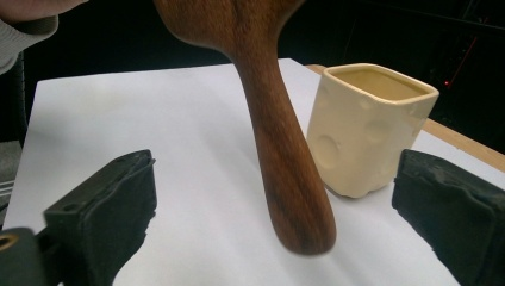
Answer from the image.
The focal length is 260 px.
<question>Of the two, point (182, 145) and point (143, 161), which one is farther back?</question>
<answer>Point (182, 145)</answer>
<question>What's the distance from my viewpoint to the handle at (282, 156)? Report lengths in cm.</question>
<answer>12 centimeters</answer>
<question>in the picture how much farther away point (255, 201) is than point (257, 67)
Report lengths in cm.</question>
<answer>14 centimeters</answer>
